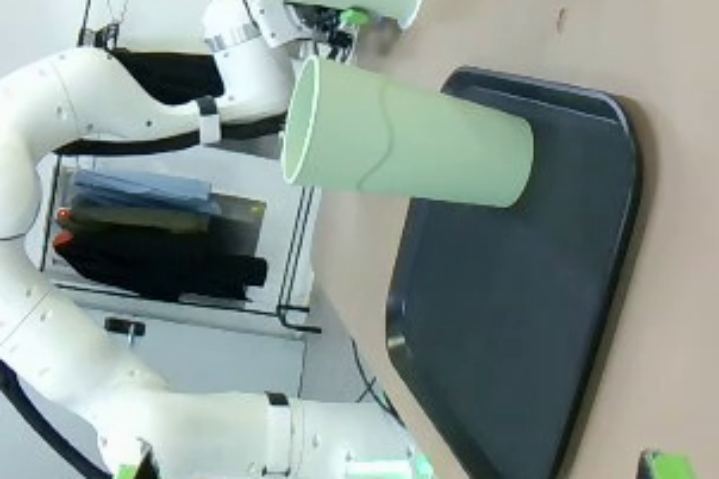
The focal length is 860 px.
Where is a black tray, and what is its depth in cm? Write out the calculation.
Location: (498, 308)
Edges: (457, 455), (556, 85)
Size in pixels = sqrt((556 - 457)**2 + (455 - 85)**2) = 383 px
True size ~ 26.4 cm
Depth = focal length * true size / size in pixels = 860 * 26.4 / 383 = 59.3 cm
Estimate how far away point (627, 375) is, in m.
0.443
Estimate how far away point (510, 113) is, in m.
0.620
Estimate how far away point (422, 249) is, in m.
0.747
